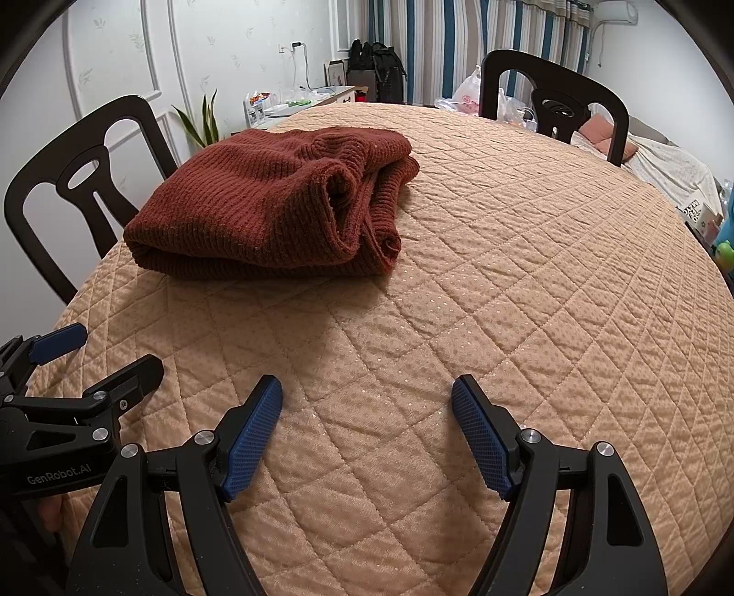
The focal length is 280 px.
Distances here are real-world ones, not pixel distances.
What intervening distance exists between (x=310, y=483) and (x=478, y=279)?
0.429 ft

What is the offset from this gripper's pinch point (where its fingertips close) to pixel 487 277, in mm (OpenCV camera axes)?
(68, -54, 20)

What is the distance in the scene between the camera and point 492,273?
15.1 centimetres

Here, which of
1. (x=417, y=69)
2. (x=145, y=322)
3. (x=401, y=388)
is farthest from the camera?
(x=417, y=69)

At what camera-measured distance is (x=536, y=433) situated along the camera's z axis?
0.071 metres

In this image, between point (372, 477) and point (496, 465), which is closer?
point (496, 465)

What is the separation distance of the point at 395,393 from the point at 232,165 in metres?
0.171

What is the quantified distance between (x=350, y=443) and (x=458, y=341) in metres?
0.066

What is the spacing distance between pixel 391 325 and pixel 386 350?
1.3 cm

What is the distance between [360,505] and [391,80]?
3982 mm

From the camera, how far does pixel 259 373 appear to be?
119 mm

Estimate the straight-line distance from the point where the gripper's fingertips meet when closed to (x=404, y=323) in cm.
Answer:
3.4

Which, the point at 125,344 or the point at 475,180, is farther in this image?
the point at 475,180

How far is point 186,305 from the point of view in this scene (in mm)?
145

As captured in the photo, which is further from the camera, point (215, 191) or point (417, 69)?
point (417, 69)

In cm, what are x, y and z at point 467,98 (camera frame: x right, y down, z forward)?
(53.0, -107.9, 108.4)

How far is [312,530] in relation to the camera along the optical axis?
0.078 meters

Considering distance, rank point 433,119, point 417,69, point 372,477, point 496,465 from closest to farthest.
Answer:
1. point 496,465
2. point 372,477
3. point 433,119
4. point 417,69

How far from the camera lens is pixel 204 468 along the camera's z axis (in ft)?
0.192

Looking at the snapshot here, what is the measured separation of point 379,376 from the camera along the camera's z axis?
0.117 metres

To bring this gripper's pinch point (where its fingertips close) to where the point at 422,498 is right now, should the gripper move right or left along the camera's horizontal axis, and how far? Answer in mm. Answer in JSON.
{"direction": "right", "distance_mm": 20}

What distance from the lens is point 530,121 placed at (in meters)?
1.235

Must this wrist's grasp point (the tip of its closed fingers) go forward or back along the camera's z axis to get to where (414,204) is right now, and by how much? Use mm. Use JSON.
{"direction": "forward", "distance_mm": 68}

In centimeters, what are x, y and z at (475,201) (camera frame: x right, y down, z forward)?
(8.9, -8.5, 20.3)

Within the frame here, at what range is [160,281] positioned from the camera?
159 millimetres

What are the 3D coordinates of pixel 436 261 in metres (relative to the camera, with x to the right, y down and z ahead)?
(0.041, -0.027, 0.157)

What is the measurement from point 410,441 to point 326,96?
8.153 ft
